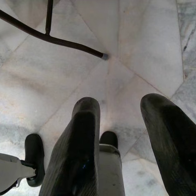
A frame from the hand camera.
How far away does the pale marble floor at pixel column 148, row 49 sit from the point where this was shot, in millimeters? About 667 mm from the camera.
Depth estimate for the spot at pixel column 21, row 63, please. Answer in millimeters. It's about 709 mm away.
The spot at pixel column 0, row 167 vs the spot at pixel column 135, row 107, which is nearer the lens? The spot at pixel column 0, row 167 is closer.
What distance is the spot at pixel column 90, row 64 from the camera at, in millimeters? Maybe 679 mm.
Can you tell how far the spot at pixel column 168, row 35 is from the camera, in millimeters? About 668 mm from the camera.
Is the separation between the spot at pixel column 189, row 86 and the camera under 960 mm? Yes.
Say the depth of the spot at pixel column 113, row 113. Answer in millimeters. Approximately 648 mm.
